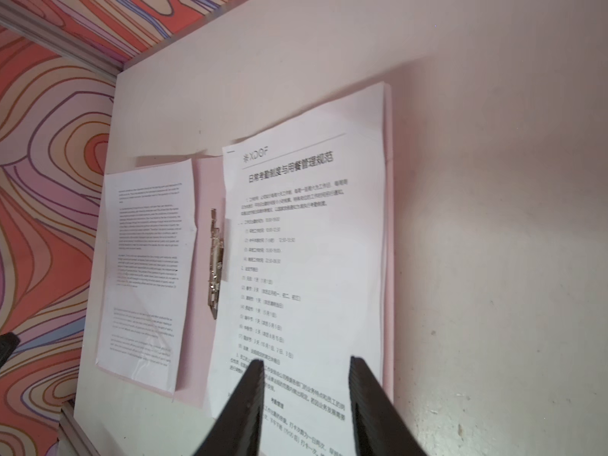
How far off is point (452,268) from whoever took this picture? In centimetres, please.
19.0 cm
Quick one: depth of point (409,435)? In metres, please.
0.060 m
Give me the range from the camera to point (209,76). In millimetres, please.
384 mm
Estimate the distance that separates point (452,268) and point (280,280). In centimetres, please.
16.1 cm
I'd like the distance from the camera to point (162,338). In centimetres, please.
38.7 cm
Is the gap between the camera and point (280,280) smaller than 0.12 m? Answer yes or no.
No
